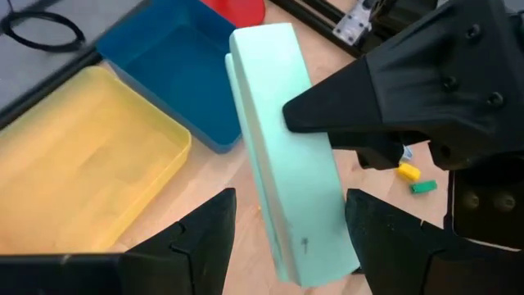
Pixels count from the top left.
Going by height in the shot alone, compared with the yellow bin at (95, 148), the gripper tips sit lower.
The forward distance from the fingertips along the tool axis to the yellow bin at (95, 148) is 278 mm.
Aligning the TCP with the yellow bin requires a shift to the left.
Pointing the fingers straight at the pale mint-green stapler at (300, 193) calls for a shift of 5 mm right and 2 mm up.
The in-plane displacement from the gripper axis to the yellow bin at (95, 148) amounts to 267 mm left and 78 mm down.
